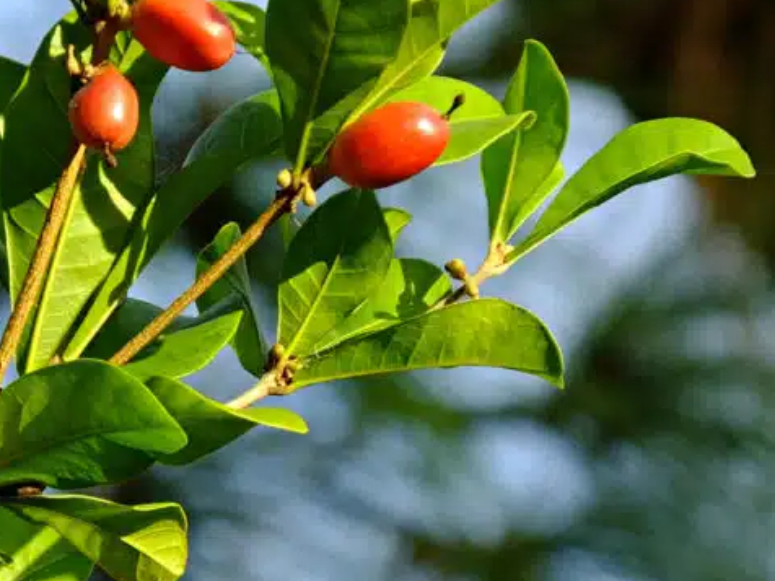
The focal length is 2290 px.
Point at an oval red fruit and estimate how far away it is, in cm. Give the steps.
Position in the image: (389, 145)
Edge pixels: (329, 168), (446, 122)
Size in pixels = √((446 − 329)² + (168 − 122)²) = 126 px
Physical size ≈ 2.3 cm
Distance = focal length × physical size ÷ size in pixels = 2290 × 2.3 ÷ 126 = 41.8 cm
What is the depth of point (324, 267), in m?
0.46
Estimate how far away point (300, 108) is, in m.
0.43
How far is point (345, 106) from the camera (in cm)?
43.3
